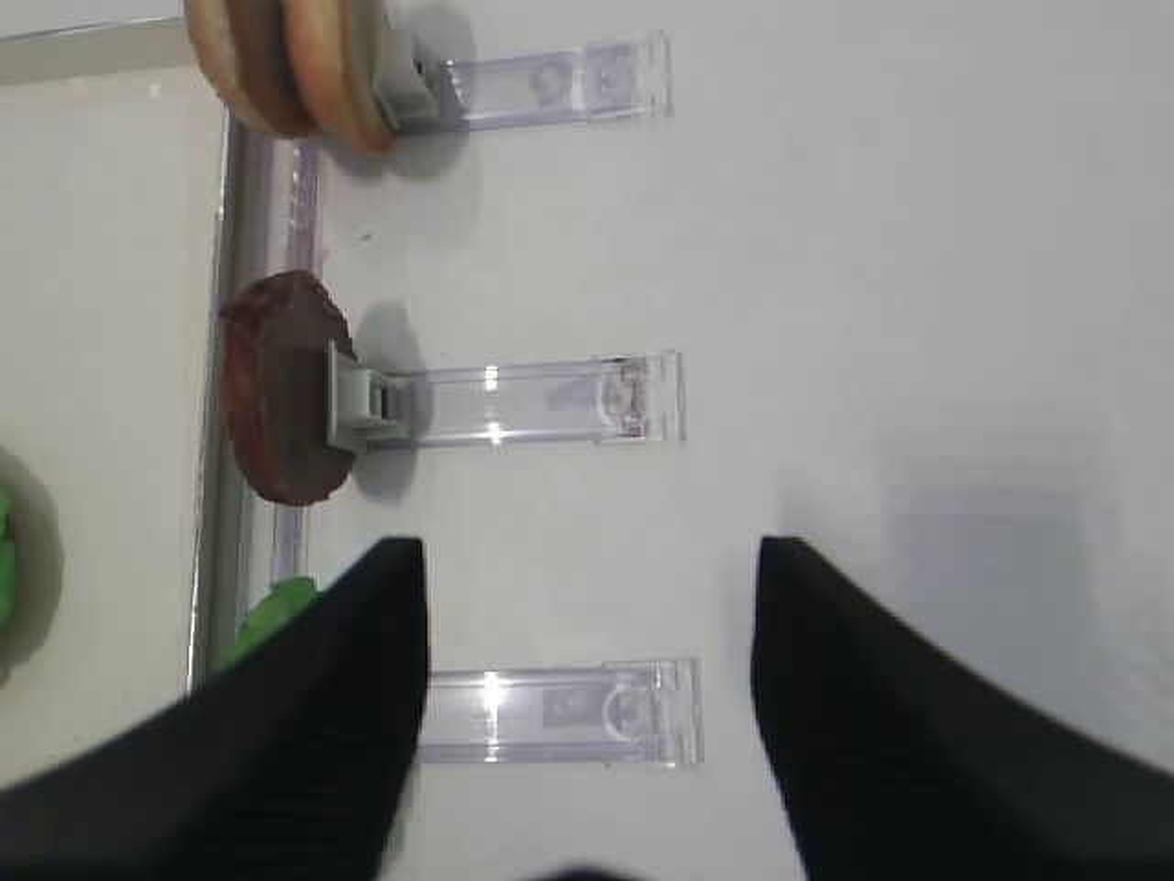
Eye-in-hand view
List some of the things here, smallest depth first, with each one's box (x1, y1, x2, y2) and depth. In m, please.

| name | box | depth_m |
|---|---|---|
| brown toy meat patty | [220, 270, 354, 507] | 0.319 |
| toy burger bun | [185, 0, 316, 138] | 0.329 |
| toy burger bun | [284, 0, 393, 152] | 0.334 |
| clear plastic holder | [418, 661, 703, 767] | 0.355 |
| clear plastic holder | [328, 347, 684, 455] | 0.378 |
| green toy vegetable | [0, 486, 17, 630] | 0.381 |
| clear plastic holder | [374, 28, 673, 136] | 0.408 |
| white tray | [0, 20, 227, 786] | 0.436 |

